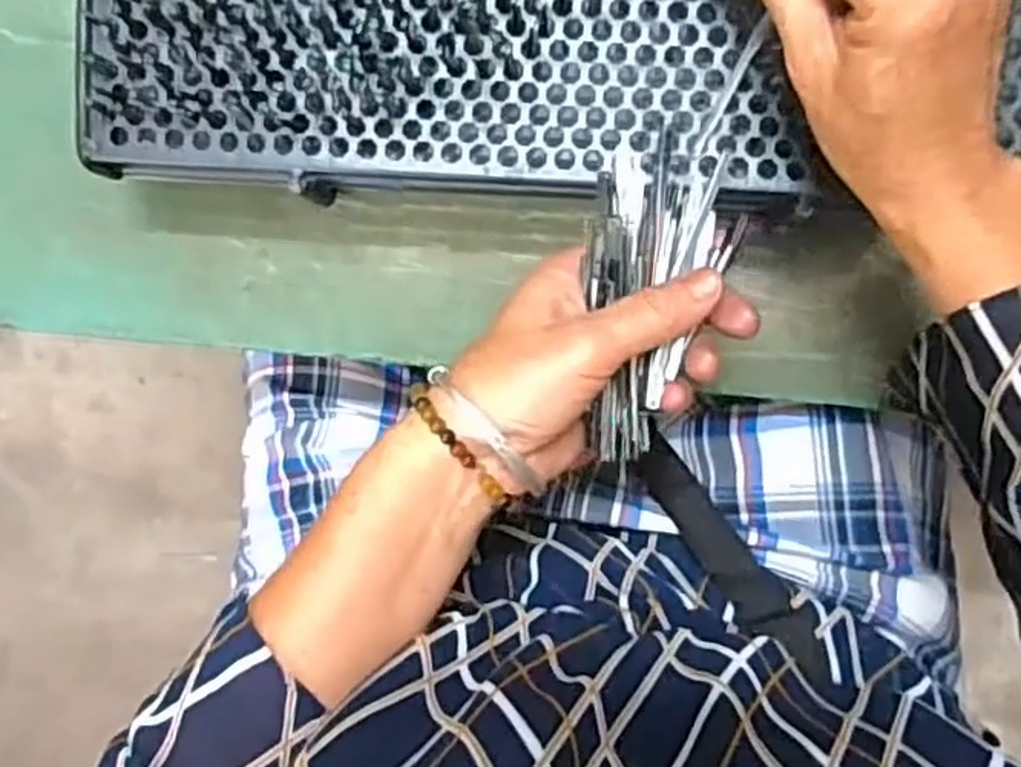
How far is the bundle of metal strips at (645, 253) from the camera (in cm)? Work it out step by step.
Edge pixels: (727, 156), (594, 455)
Physical span ≈ 12.8 cm
Span in the image = sqrt((727 - 594)^2 + (455 - 156)^2) = 327 px
Focal length ≈ 910 px
Depth = focal length * physical span / span in the image = 910 * 12.8 / 327 = 35.6 cm
